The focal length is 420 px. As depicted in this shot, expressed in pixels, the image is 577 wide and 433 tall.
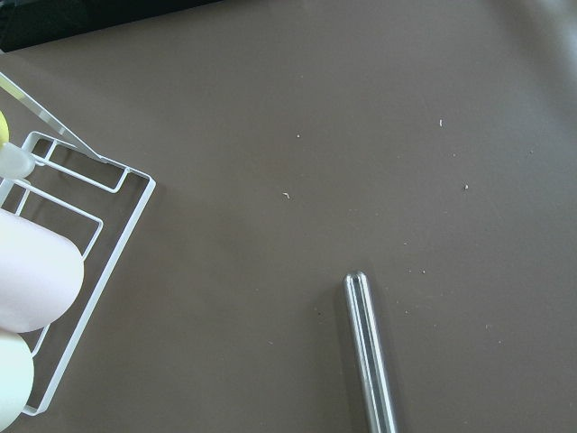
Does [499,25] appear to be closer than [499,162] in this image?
No

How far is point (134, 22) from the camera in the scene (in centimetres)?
45.5

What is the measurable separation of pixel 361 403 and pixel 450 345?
0.095 m

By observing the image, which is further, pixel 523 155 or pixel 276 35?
pixel 276 35

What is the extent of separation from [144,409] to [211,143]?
253 millimetres

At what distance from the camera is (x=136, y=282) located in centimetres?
38.9

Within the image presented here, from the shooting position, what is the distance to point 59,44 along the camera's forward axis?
447mm

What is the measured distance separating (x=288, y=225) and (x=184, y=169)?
0.118m

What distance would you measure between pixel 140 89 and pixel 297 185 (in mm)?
193

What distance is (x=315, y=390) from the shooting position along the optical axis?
0.369 meters

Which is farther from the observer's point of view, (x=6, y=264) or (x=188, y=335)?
(x=188, y=335)

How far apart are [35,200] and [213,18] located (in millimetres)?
263

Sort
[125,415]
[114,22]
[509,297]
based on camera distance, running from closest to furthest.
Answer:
[125,415] → [509,297] → [114,22]

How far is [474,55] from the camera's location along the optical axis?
450 millimetres

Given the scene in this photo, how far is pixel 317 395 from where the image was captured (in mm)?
368

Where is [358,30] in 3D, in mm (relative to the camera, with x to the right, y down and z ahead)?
(76, -205, 456)

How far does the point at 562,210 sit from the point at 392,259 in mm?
177

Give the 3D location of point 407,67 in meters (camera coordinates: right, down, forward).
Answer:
(0.126, -0.161, 0.446)

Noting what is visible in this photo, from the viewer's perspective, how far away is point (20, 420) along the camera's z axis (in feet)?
1.176

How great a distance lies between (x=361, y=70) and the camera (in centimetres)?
44.4

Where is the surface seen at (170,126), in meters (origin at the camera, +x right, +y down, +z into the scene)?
(-0.120, -0.094, 0.426)

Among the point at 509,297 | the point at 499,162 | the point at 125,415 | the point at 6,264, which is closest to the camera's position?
the point at 6,264

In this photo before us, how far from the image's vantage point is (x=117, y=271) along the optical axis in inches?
15.39
